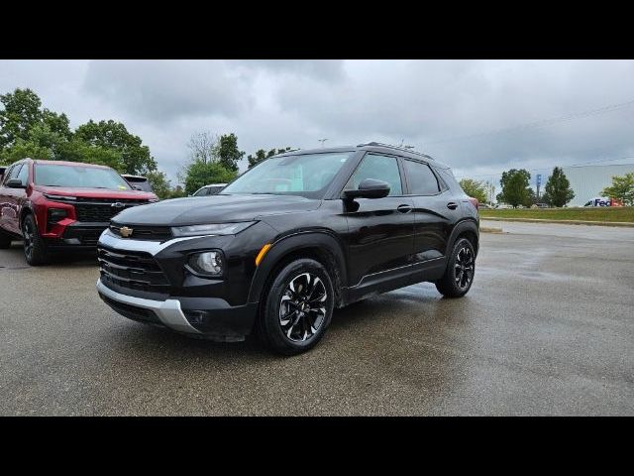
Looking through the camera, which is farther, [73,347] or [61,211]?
[61,211]

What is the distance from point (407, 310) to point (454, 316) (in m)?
0.51

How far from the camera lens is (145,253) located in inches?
114

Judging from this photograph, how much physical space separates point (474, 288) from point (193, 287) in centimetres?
457

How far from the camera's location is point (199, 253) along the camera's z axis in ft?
9.25

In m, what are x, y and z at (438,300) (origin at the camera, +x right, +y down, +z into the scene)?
(1.52, 0.79, 5.23)

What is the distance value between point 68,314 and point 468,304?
445 centimetres

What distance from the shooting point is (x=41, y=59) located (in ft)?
12.2

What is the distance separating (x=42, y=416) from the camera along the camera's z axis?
7.59 feet

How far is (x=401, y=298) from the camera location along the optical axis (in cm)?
534

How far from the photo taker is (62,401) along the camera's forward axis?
2.49 meters

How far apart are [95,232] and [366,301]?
4.56m

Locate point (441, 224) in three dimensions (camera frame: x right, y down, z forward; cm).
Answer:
(143, -15, 480)

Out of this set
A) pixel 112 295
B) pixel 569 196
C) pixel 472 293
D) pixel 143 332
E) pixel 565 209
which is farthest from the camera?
pixel 569 196

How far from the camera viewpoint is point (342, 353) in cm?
335

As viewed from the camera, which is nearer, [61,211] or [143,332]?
[143,332]

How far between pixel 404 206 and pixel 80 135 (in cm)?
5031

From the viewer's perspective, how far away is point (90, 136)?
4897 cm

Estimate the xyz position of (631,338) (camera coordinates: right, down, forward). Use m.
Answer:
(2.89, 0.92, 3.83)

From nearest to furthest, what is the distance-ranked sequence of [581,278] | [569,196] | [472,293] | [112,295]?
[112,295] < [472,293] < [581,278] < [569,196]

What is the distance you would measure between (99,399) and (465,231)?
14.3ft

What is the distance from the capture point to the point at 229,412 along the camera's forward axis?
2418 millimetres

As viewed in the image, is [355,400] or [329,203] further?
[329,203]
